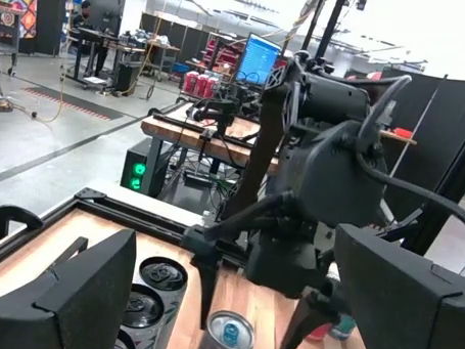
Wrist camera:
Which side of the photo is the black-topped can at pixel (145,308) not on, right or left?
=> Right.
If a strip of tape covers one side edge of the picture far enough to hide the black-topped can at pixel (145,308) but not the blue pull-tab at pixel (231,332), which edge is it on: left or right?
=> Left.
